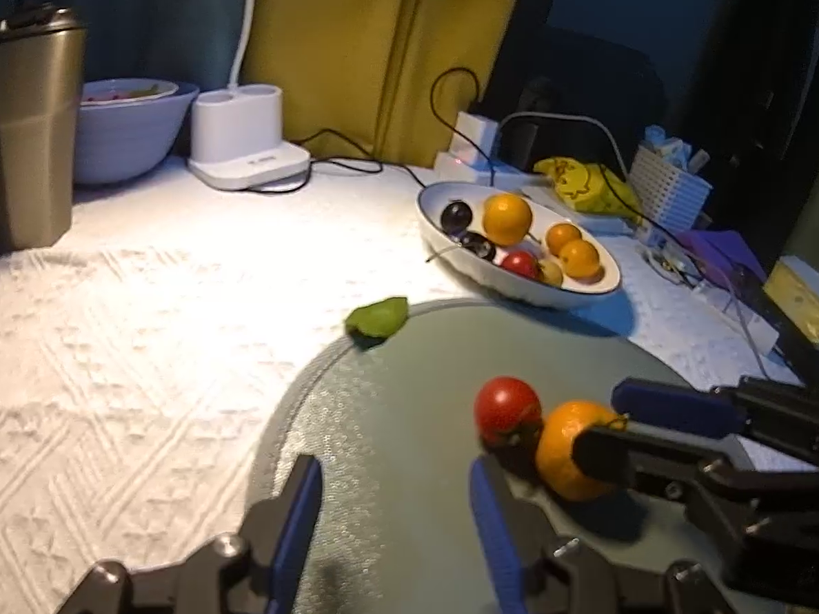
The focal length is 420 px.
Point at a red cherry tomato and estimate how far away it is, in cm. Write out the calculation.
Location: (508, 406)
Edge pixels: (473, 412), (541, 412)
Apparent size = 541 − 473 = 68 px
Physical size ≈ 2.9 cm
Depth = focal length × physical size / apparent size = 420 × 2.9 / 68 = 17.9 cm
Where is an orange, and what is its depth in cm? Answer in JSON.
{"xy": [508, 217], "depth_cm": 30.6}
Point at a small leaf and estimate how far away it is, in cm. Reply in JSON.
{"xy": [378, 320], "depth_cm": 22.8}
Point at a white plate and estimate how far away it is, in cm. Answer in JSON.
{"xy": [577, 295], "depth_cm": 25.7}
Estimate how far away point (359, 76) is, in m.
0.36
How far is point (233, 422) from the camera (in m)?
0.16
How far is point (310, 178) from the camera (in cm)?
37.5
